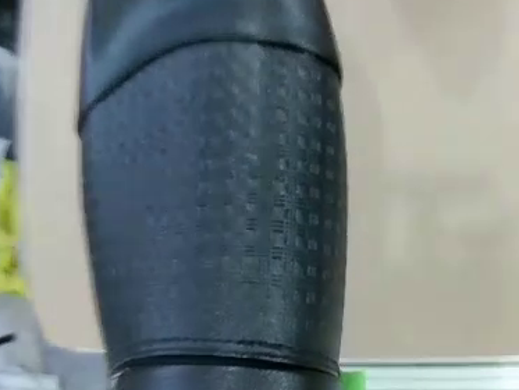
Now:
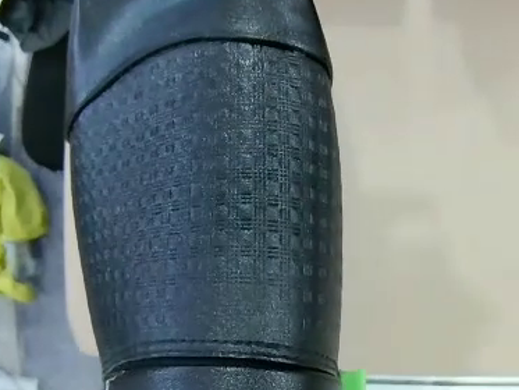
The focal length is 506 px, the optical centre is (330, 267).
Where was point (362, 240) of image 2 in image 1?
hidden
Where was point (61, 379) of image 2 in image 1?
[81, 375]
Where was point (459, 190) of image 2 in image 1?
[404, 157]
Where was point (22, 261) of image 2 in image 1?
hidden
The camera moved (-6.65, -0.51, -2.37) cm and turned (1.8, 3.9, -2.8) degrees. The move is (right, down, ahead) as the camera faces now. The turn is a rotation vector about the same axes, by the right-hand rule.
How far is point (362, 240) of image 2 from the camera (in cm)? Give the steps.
In image 1: hidden, so can't triangulate
Estimated depth ≈ 38.2 cm
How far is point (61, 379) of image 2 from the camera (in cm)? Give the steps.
In image 1: (81, 375)
Lens distortion: too large to triangulate
Estimated depth ≈ 142.9 cm
